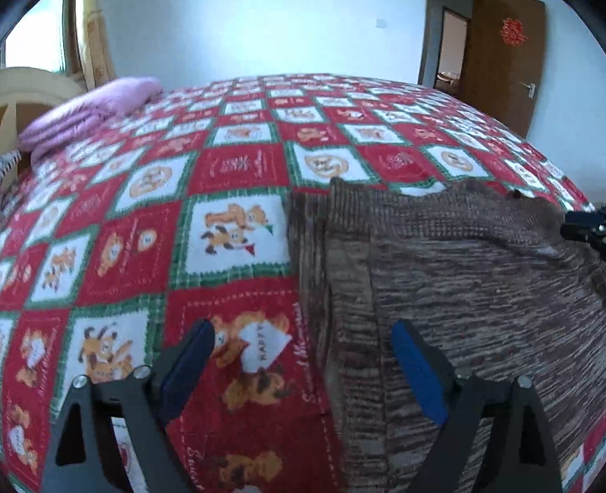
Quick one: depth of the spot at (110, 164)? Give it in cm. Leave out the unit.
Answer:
27.8
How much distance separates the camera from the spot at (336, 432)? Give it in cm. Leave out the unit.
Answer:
9.4
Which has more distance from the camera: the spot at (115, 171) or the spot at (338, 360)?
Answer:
spot at (115, 171)
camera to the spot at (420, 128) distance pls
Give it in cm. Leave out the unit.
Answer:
37.6
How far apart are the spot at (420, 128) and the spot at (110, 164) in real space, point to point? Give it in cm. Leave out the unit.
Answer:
52.9
